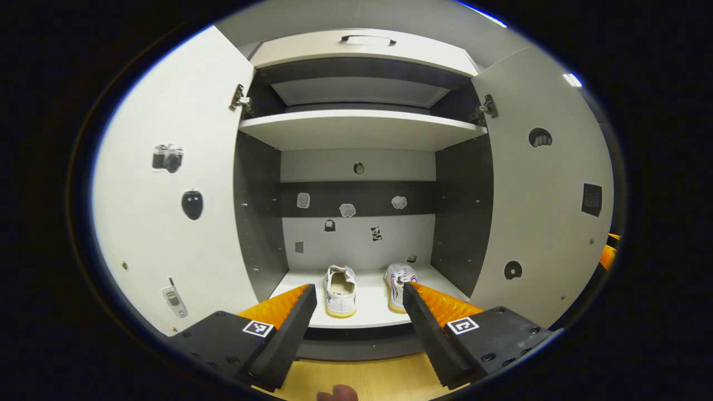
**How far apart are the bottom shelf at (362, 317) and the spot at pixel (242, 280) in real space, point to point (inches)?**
10.3

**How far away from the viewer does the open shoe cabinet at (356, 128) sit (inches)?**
13.1

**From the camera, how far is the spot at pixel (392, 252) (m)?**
0.560

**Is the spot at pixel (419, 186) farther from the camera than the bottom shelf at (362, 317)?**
Yes

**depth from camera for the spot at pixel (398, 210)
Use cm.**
54.3

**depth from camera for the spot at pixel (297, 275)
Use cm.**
50.8

